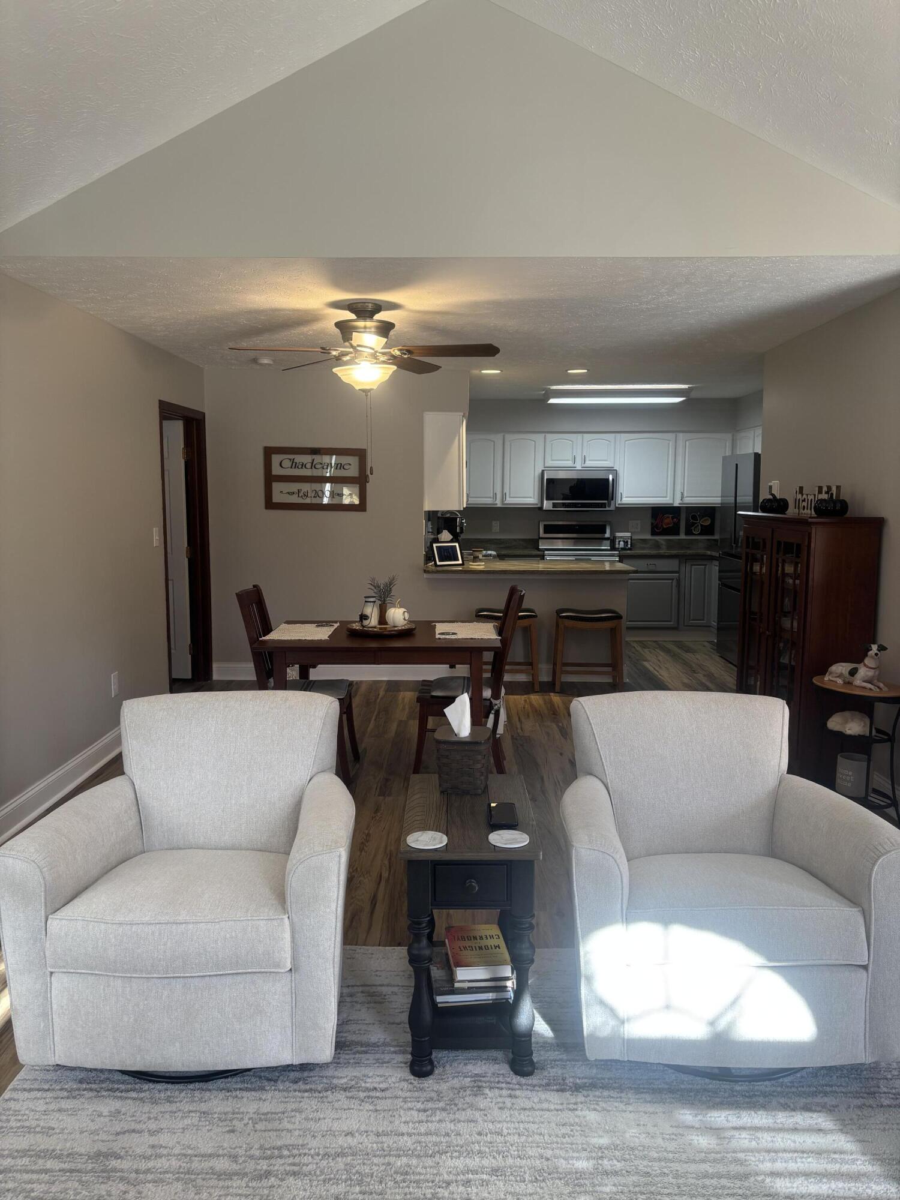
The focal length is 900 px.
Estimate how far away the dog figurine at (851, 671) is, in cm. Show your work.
Opposite edges: (825, 674), (879, 673)
Actual span ~ 24.7 cm
Apparent span = sqrt((879 - 825)**2 + (674 - 673)**2) = 54 px
Distance = focal length * actual span / apparent span = 900 * 24.7 / 54 = 411.7 cm
